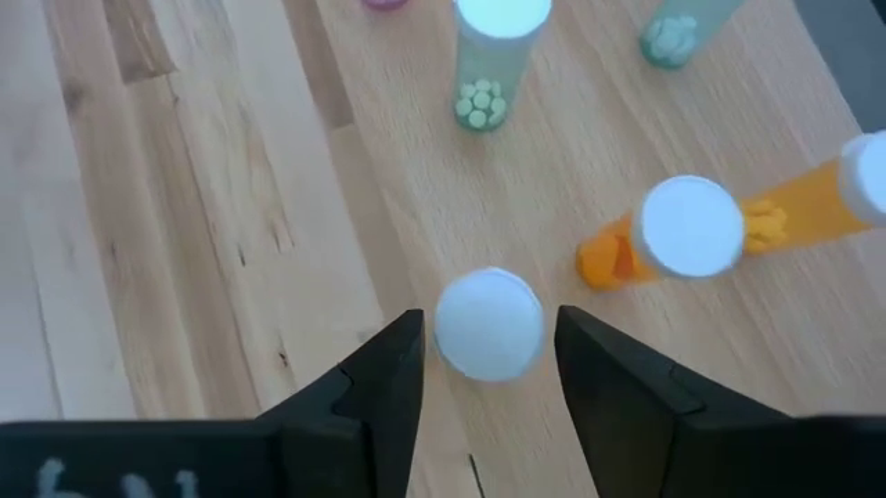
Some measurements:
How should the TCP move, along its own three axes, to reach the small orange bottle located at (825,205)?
9.9 cm to the right / 2.3 cm up / 3.0 cm forward
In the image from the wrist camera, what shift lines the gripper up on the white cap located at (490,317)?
0.2 cm to the left / 0.8 cm up
